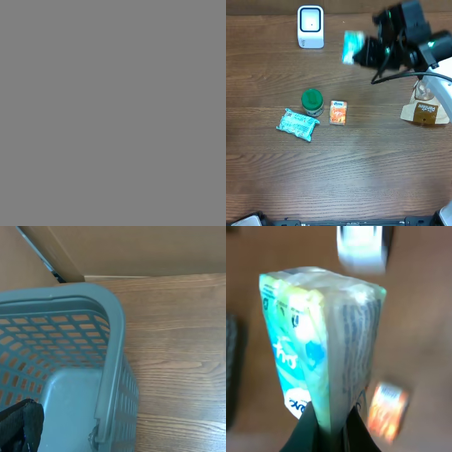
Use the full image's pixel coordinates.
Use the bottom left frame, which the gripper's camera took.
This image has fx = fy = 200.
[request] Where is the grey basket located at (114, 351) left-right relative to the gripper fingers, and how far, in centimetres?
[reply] Approximately 2.1 centimetres to the left.
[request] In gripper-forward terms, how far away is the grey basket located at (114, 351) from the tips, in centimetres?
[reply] The grey basket located at (114, 351) is 10.6 centimetres ahead.
